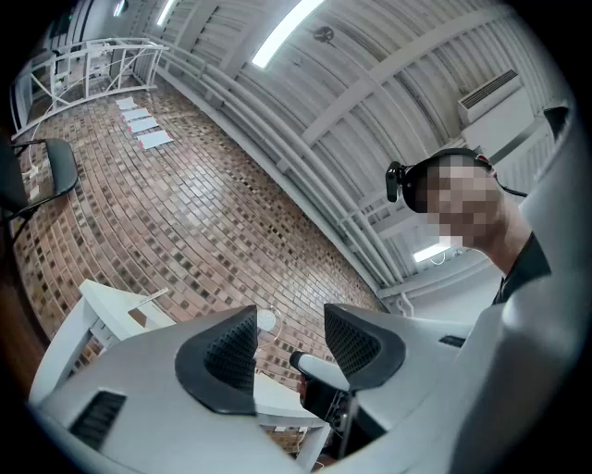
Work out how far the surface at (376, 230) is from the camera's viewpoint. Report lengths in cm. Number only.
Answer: 201.7
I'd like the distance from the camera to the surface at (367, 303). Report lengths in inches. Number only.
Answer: 76.8
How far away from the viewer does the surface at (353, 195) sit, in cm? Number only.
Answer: 199.0
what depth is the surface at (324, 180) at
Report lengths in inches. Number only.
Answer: 75.4
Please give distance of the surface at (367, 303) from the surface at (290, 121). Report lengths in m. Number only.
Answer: 2.965
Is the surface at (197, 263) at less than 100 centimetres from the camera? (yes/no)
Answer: Yes
